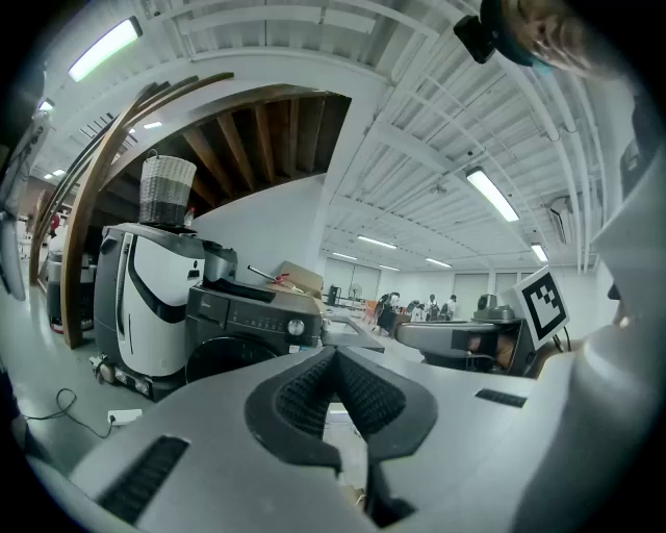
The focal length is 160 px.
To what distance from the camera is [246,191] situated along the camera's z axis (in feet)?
5.861

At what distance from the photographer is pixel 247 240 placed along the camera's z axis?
1.839 meters

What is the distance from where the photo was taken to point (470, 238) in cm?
316.0

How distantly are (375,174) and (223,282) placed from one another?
7.521 ft

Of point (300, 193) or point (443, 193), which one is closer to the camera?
point (443, 193)

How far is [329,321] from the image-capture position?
4.463ft

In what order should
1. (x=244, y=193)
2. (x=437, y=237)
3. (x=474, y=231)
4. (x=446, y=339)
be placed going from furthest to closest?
(x=437, y=237)
(x=474, y=231)
(x=244, y=193)
(x=446, y=339)

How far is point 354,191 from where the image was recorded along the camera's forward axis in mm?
2618

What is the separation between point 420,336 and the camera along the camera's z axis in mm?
135

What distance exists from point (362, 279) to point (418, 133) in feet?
16.327

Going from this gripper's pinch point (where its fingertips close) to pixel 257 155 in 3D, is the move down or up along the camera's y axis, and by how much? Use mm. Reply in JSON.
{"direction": "up", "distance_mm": 1230}

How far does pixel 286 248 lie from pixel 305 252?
0.852 ft

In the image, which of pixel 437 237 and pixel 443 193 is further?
pixel 437 237

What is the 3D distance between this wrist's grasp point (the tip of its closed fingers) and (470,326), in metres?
0.120

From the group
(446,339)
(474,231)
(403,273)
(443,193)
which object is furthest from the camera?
(403,273)

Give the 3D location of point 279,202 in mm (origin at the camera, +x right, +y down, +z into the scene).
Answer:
(-713, -888, 1950)

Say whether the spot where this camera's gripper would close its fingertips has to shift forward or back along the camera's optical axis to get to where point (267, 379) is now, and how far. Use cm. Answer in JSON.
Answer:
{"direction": "back", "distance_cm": 5.0}

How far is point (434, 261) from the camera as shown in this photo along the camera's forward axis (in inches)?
195.27

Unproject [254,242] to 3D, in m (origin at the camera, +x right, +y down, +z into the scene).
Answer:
(-1.000, -0.341, 1.871)

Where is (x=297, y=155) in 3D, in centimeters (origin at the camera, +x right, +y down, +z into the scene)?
(-43.7, -139.2, 166.2)

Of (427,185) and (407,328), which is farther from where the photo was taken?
(427,185)

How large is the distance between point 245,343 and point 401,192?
2776 mm

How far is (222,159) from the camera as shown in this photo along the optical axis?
118.2 centimetres

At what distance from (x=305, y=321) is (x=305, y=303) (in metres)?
0.227

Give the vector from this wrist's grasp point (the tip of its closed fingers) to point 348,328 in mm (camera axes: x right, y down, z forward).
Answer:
(164, 618, 1579)

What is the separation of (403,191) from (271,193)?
2.017 metres

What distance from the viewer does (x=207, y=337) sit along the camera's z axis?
1.725ft
